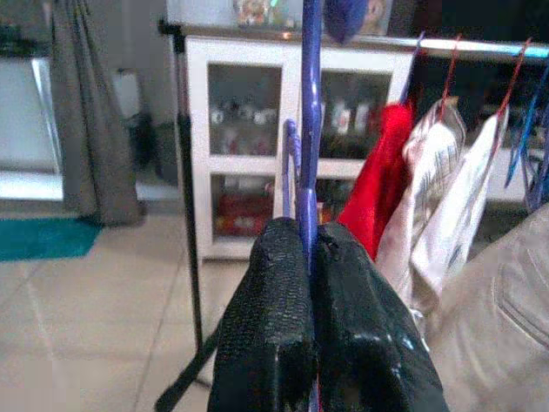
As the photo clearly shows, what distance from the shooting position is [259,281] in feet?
0.222

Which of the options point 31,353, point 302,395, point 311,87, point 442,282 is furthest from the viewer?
point 31,353

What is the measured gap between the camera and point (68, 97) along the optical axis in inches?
44.53

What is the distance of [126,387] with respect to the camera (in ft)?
2.834

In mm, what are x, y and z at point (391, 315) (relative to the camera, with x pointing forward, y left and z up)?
(63, -21, -20)

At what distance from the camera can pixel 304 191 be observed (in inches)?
3.57

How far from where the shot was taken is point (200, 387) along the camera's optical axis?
2.905 feet

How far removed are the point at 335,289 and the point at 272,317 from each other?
0.014 metres

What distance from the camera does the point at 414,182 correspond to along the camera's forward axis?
0.441 meters

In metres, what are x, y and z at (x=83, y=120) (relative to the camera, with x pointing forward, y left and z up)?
(1.178, 0.644, 0.286)

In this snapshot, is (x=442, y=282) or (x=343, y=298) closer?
(x=343, y=298)

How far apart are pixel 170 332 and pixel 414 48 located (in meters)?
0.921

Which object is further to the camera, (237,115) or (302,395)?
(237,115)

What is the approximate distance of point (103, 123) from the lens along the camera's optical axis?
1176mm

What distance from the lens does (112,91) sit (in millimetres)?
1168

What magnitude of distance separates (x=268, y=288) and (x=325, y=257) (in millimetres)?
18

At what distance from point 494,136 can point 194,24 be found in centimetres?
51.6

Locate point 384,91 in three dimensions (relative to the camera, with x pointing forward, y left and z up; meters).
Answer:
(1.066, -0.336, 0.347)

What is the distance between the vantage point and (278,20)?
1172 millimetres

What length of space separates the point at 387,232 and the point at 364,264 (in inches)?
15.84

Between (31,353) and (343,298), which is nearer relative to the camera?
(343,298)

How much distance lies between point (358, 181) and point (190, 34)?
407 mm

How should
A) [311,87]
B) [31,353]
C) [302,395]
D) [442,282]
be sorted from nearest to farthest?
1. [302,395]
2. [311,87]
3. [442,282]
4. [31,353]
